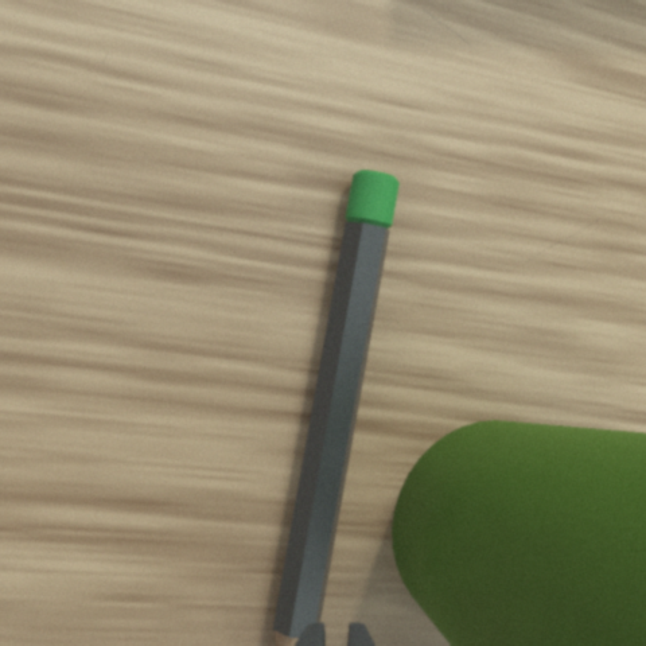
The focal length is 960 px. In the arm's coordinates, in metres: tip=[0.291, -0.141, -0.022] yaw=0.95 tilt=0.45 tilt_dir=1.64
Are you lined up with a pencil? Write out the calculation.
Pencil: at (335, 404)
Going straight down, the gripper lands at: (256, 539)
Gap right in the image ~ 0.015 m
Gap up in the image ~ 0.028 m
Image right, in the arm's axes = (cos(yaw), sin(yaw)) = (cos(0.95), sin(0.95)) = (0.582, 0.813)
Image up, in the arm's axes = (-sin(yaw), cos(yaw)) = (-0.813, 0.582)
Move = gap right * image right + gap up * image up = 0.015 * (0.582, 0.813) + 0.028 * (-0.813, 0.582) = (-0.014, 0.028) m
Target = tip + move = (0.291, -0.141) + (-0.014, 0.028) = (0.277, -0.113) m
Length of the move = sqrt((-0.014)**2 + 0.028**2) = 0.031 m
Lined up (within 0.02 m)? 0.031 >= 0.02, so no
